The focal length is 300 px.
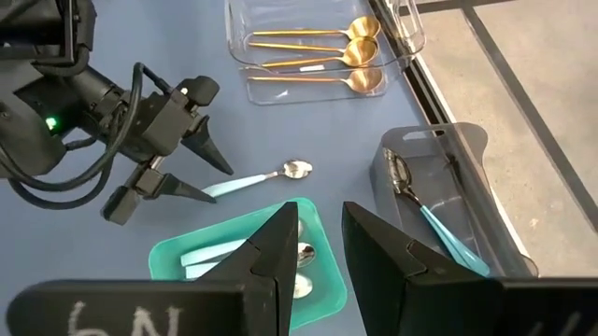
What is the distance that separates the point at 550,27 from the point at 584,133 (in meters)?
0.68

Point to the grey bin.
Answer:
[472, 150]

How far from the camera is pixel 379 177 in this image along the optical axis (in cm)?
38.8

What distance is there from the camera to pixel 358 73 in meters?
0.47

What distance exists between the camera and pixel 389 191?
0.35 m

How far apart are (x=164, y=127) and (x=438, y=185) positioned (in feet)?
1.17

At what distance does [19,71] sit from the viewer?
22.9 cm

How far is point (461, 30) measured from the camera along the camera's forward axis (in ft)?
5.50

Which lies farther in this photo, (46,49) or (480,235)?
(480,235)

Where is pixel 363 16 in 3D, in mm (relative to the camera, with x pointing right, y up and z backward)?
(117, 265, -536)

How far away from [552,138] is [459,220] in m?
1.48

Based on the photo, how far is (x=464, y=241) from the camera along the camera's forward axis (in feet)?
1.30

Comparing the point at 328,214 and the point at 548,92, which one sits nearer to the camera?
the point at 328,214

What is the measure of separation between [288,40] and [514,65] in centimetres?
164.5

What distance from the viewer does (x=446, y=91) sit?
1.51m

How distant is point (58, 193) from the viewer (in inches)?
15.60

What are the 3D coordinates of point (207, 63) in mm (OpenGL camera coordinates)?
(-142, 164, -485)

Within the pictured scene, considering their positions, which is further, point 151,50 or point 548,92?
point 548,92
